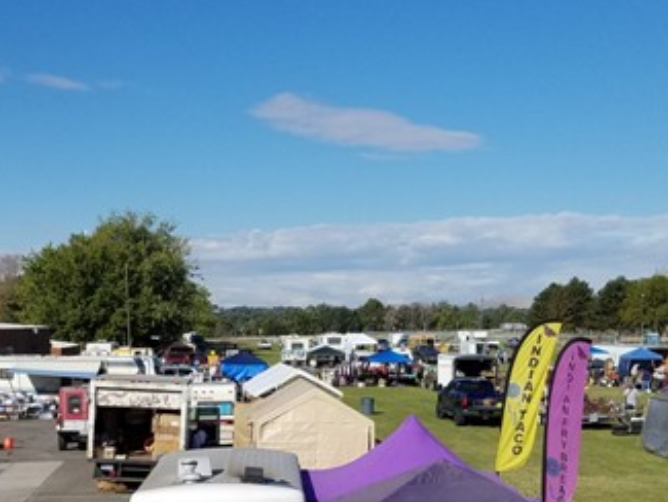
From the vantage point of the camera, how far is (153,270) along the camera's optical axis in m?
76.3

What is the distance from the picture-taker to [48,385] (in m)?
43.8

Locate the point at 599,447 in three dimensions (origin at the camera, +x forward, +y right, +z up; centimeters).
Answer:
(3270, 848, -631)

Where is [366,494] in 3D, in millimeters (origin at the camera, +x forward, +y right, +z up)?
(11144, 363, -2685)

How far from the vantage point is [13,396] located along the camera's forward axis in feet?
142

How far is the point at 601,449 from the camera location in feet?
106

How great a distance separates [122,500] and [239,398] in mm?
4292

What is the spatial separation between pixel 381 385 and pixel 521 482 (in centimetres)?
3373

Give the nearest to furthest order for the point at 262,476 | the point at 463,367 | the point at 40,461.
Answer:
the point at 262,476 < the point at 40,461 < the point at 463,367

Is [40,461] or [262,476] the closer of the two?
[262,476]

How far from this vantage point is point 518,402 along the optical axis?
1468 centimetres

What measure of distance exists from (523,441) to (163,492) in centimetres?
588

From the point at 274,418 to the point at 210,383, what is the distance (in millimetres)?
2922

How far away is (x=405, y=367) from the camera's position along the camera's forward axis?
2403 inches

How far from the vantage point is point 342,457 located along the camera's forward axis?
23255 millimetres

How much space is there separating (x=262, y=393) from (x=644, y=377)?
32876 mm

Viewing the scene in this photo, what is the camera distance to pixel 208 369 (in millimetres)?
51575

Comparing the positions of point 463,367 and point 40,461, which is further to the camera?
point 463,367

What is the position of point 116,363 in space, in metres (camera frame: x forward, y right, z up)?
(42.37, -9.02, -4.68)

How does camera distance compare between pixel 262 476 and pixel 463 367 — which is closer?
pixel 262 476

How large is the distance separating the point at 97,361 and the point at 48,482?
18267 millimetres

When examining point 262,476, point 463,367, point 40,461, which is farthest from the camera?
point 463,367

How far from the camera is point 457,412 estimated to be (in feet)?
128
